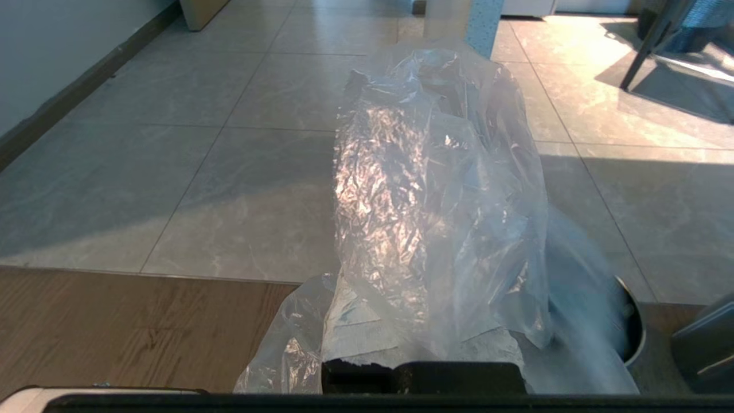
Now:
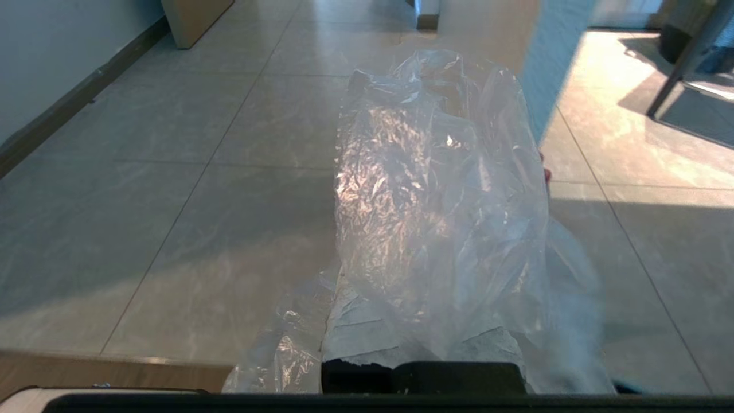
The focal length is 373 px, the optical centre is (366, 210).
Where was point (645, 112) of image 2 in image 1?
[619, 85]
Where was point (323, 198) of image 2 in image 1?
[327, 154]
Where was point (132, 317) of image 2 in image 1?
[164, 245]
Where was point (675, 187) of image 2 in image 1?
[641, 146]
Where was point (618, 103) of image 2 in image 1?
[595, 78]
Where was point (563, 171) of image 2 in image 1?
[542, 133]
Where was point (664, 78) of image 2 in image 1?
[635, 54]
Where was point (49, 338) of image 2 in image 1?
[95, 261]
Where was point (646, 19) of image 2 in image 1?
[626, 5]
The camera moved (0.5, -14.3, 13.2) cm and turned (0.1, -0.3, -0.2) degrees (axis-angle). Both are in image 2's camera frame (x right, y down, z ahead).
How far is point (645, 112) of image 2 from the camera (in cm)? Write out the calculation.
In image 1: (619, 85)
Lens distortion: small
With the camera's turn undone = (619, 85) rotated by (-0.1, 0.3, 0.2) degrees = (622, 86)
Parallax in y = 86 − 112 = -26 px
Pixels from centre = 86 − 210 = -124 px
Depth = (focal length × move down − pixels from centre × move ahead) ÷ parallax = (373 × (-14.3) − (-124) × 13.2) ÷ (-26) = (-5333.9 − (-1636.8)) ÷ (-26) = -3697.1 ÷ (-26) = 142.2 cm
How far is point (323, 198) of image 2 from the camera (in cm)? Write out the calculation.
In image 1: (327, 154)
Lens distortion: small
With the camera's turn undone = (327, 154) rotated by (-0.1, 0.3, 0.2) degrees = (329, 155)
Parallax in y = 155 − 198 = -43 px
Pixels from centre = 155 − 210 = -55 px
Depth = (focal length × move down − pixels from centre × move ahead) ÷ parallax = (373 × (-14.3) − (-55) × 13.2) ÷ (-43) = (-5333.9 − (-726)) ÷ (-43) = -4607.9 ÷ (-43) = 107.2 cm
